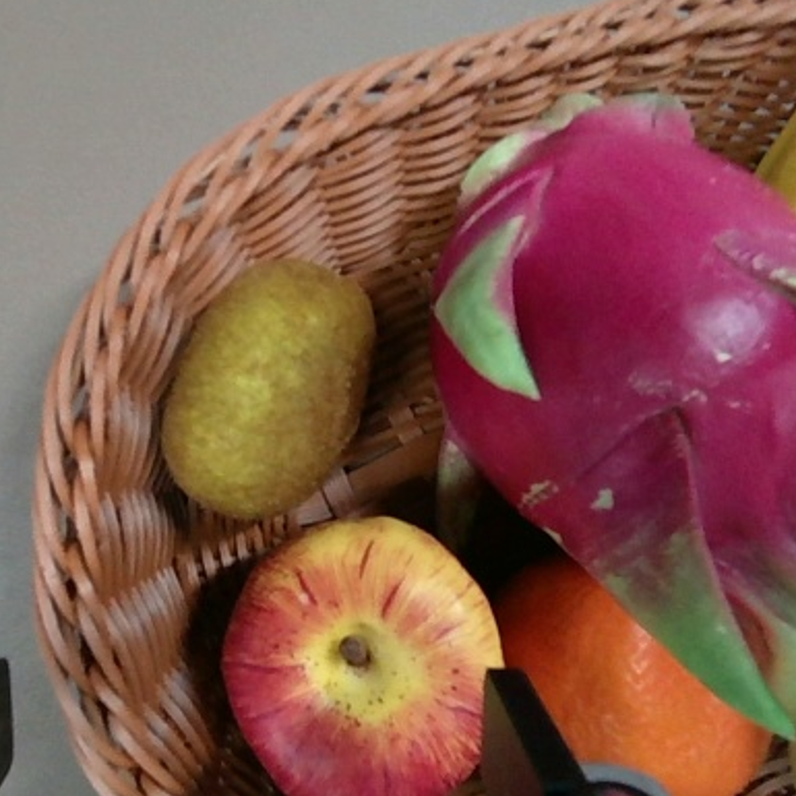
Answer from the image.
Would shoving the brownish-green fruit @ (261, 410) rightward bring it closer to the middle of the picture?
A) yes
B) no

A

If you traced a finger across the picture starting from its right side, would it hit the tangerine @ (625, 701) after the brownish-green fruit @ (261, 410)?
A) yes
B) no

B

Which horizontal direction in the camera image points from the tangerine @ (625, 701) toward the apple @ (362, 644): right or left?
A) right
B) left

B

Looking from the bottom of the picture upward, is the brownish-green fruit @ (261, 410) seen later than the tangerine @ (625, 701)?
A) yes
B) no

A

